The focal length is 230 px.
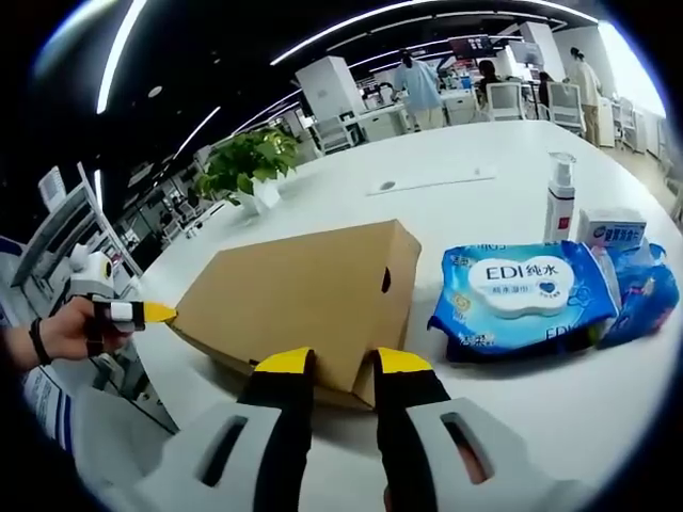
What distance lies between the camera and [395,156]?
666mm

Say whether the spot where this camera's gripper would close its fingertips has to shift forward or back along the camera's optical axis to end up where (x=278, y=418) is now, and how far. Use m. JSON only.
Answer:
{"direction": "back", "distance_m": 0.071}

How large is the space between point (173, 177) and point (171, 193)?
47.2cm

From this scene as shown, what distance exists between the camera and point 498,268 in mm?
171

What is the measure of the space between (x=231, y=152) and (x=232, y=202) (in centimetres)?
27.0

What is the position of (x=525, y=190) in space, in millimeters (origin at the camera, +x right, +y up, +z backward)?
(323, 109, -288)

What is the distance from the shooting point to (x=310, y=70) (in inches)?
161.33

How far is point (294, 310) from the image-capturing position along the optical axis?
15.5 cm

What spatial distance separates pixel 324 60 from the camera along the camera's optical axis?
3.818m

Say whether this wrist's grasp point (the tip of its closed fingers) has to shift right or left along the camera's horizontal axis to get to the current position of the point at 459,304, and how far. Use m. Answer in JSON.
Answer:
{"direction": "right", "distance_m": 0.084}

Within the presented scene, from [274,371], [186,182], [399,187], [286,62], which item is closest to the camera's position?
[274,371]

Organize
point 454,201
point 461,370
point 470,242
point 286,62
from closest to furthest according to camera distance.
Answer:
1. point 461,370
2. point 470,242
3. point 454,201
4. point 286,62

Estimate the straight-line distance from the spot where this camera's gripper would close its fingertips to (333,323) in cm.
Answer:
2.1

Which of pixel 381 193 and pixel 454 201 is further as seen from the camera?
pixel 381 193

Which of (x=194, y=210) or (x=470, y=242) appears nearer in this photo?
(x=470, y=242)

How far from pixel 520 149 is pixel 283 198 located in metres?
0.773

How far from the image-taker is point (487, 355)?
0.130 meters

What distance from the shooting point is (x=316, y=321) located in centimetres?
13.9

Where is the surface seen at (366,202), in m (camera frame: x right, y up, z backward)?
(0.052, 0.108, -0.475)

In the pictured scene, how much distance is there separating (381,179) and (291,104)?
6223mm

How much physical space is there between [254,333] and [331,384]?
80mm

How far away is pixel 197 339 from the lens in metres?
0.180

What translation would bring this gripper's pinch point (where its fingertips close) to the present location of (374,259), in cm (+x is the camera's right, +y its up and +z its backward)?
(1.2, 5.0, -3.3)

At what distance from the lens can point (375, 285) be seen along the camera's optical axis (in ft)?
0.471

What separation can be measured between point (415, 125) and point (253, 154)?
2.582 m

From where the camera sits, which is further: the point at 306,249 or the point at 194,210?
the point at 194,210

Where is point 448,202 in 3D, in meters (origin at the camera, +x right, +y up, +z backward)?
(0.185, 0.087, -0.353)
